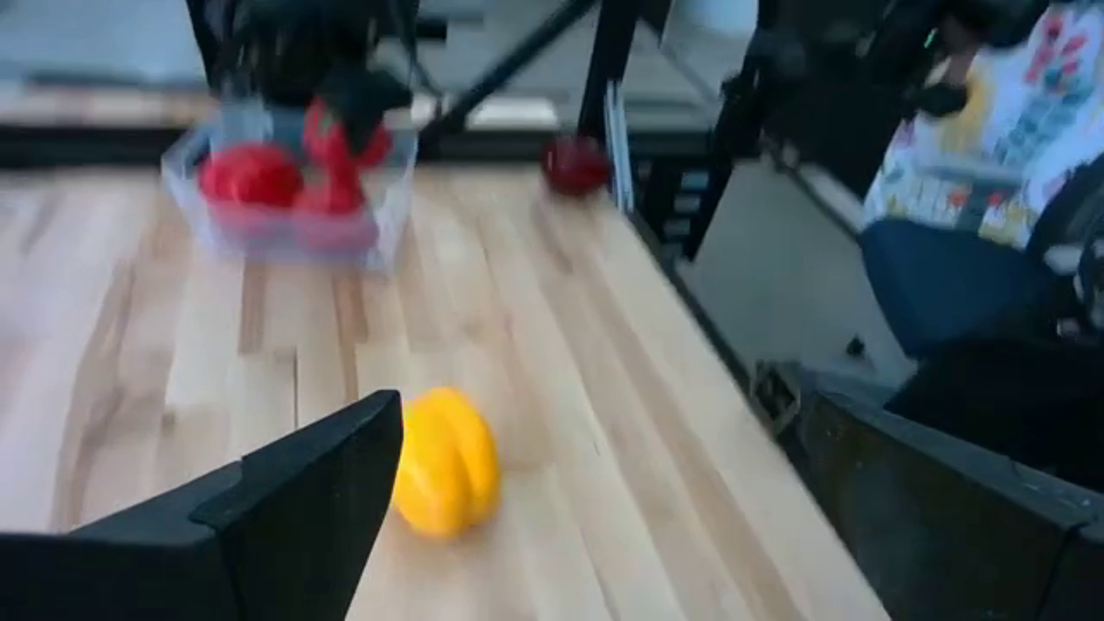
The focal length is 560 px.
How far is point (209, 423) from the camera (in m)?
0.391
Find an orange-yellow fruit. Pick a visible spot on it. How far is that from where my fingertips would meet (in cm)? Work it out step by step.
Where the fingertips would meet: at (608, 413), depth ~ 11.0 cm
Orange-yellow fruit: at (445, 482), depth ~ 32.4 cm
Forward = object depth - fingertip depth = 32.4 - 11.0 = 21.4 cm
Right of the fingertips ~ -7.5 cm
Down from the fingertips ~ 7.8 cm
Distance = sqrt(forward**2 + right**2 + down**2) = sqrt(21.4**2 + (-7.5)**2 + 7.8**2) = 24.0 cm
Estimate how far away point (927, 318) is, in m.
1.136
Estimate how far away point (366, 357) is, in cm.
45.7
